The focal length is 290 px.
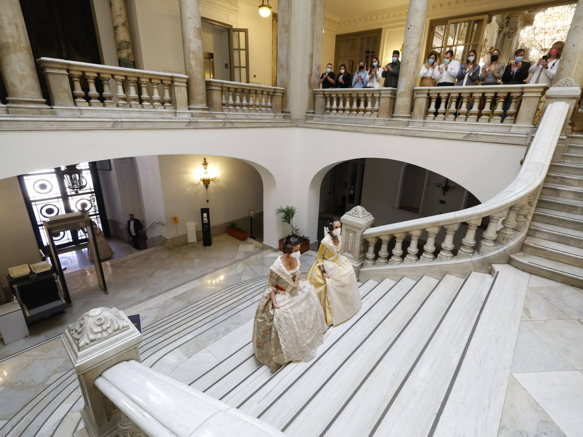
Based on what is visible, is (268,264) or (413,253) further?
(268,264)

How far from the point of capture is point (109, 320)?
1932mm

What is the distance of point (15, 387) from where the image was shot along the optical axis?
4.97m

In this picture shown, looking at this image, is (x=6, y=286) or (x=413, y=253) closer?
(x=413, y=253)

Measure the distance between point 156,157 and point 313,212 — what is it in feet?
17.0

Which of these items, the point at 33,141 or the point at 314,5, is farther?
the point at 314,5

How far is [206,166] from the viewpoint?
10368 mm

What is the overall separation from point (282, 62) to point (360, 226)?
223 inches

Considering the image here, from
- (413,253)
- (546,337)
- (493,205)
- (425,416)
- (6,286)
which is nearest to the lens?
(425,416)

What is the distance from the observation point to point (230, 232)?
1147 cm

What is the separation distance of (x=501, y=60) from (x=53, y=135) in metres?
12.2

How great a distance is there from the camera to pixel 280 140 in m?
8.52

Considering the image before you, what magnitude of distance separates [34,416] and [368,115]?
26.5 ft

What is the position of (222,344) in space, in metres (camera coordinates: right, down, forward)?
(-1.13, 2.07, 4.91)

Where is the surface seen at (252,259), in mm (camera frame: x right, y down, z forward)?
(-1205, 1298, 9411)

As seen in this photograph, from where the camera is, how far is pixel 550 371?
2086 millimetres

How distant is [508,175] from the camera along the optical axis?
5137 millimetres

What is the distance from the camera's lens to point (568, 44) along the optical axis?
464 centimetres

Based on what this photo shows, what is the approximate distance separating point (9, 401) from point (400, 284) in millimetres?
6207

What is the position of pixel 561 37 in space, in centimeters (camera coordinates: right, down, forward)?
(786, -526, 815)

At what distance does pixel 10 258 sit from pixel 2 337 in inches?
117

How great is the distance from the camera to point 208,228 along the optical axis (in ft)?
33.7

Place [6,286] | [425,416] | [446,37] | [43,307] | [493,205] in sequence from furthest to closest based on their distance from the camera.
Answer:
[446,37], [6,286], [43,307], [493,205], [425,416]
